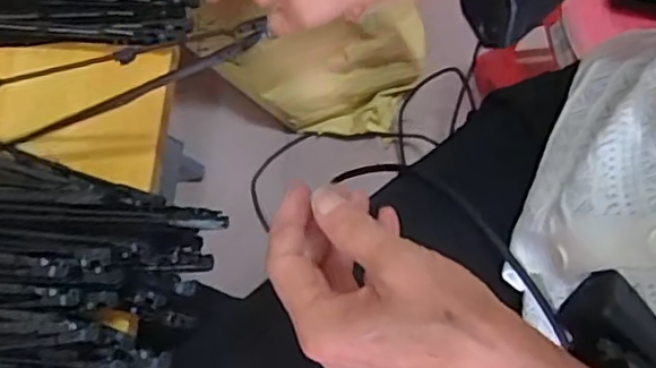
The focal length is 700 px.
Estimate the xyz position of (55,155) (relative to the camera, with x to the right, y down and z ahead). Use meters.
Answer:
(-0.150, -0.016, 0.387)

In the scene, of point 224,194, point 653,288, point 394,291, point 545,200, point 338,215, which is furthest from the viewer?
point 224,194

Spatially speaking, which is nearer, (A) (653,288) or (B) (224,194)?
(A) (653,288)

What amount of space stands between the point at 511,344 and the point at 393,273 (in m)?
0.052

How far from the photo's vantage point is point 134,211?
1.164 ft

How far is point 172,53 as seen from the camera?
1.354 ft

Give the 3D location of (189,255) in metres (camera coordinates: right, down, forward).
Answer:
(-0.067, 0.035, 0.338)

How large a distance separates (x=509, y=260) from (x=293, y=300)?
6.00 inches

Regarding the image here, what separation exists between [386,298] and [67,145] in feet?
0.704

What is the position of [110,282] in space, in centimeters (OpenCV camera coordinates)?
(-10.3, 4.6, 32.9)

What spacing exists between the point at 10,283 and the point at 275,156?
617mm

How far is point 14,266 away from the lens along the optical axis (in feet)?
1.084

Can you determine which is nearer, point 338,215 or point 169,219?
point 338,215

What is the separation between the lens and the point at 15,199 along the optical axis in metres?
0.361

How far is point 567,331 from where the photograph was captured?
0.325 meters

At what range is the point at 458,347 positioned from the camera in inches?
10.23

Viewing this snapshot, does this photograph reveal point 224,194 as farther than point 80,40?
Yes

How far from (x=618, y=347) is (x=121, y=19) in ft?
1.055

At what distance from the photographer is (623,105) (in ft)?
1.197

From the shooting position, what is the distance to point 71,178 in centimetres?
37.5

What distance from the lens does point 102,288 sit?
33.1 cm

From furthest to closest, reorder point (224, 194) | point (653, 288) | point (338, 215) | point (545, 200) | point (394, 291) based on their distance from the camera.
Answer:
point (224, 194)
point (545, 200)
point (653, 288)
point (338, 215)
point (394, 291)

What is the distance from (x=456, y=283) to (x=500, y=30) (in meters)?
0.140
